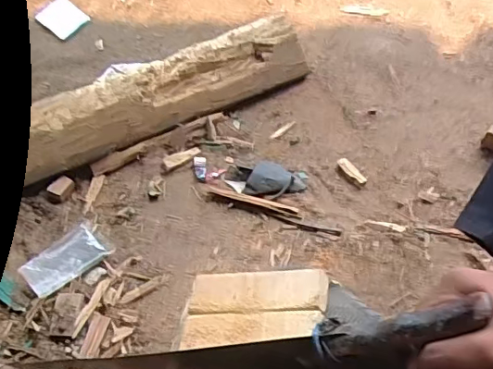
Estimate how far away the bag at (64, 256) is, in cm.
63.5
